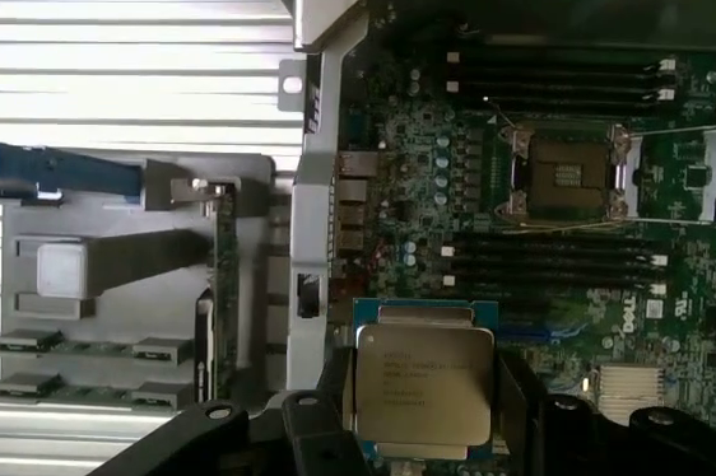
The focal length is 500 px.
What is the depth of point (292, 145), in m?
0.39
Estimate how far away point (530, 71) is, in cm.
36.0
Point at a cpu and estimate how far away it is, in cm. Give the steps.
Position in the image: (422, 385)
Endpoints: (422, 460), (425, 302)
Apparent size = √((425 - 422)² + (460 - 302)²) = 158 px
Real size ≈ 4.3 cm
Distance = focal length · real size / apparent size = 500 · 4.3 / 158 = 13.6 cm
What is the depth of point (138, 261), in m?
0.31
